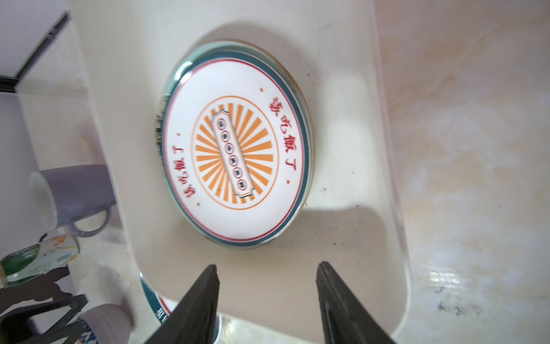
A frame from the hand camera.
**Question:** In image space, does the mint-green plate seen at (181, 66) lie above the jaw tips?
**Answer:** Yep

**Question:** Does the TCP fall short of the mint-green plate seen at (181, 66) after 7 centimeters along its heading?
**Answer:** Yep

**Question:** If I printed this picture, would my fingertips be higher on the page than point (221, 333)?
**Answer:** Yep

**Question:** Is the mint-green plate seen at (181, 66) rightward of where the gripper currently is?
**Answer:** Nope

